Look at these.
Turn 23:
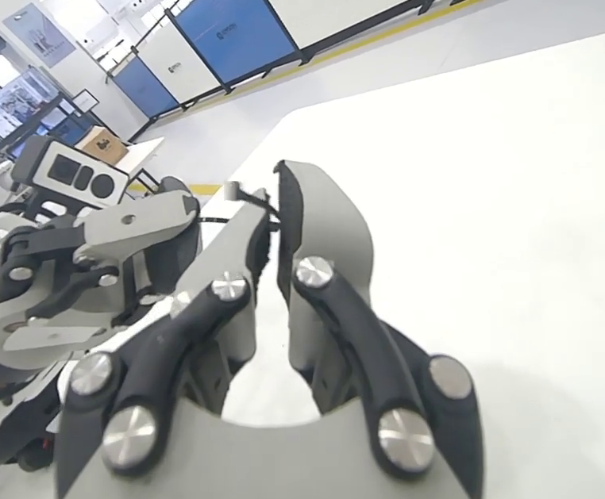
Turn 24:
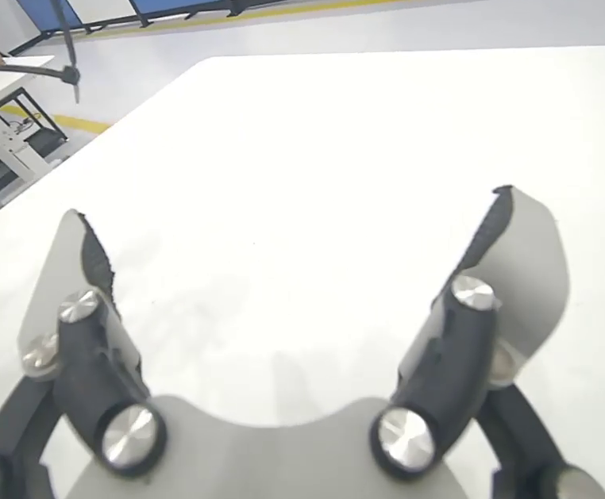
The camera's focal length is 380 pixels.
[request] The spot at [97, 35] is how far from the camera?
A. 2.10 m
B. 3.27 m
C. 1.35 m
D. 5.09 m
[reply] B
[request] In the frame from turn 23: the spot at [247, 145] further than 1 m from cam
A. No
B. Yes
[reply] B
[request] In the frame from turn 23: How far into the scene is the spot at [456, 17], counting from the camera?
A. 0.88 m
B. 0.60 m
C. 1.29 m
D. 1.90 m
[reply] D
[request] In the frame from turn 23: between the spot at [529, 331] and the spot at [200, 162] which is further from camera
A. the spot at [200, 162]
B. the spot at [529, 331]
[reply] A
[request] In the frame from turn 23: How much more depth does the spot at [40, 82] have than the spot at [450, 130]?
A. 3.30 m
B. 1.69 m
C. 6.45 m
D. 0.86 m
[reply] A
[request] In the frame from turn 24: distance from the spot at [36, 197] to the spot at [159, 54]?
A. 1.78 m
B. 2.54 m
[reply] B
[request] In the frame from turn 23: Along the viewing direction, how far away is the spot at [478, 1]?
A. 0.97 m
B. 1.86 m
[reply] B
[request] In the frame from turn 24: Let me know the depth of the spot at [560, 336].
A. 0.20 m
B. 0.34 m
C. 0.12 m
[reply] A
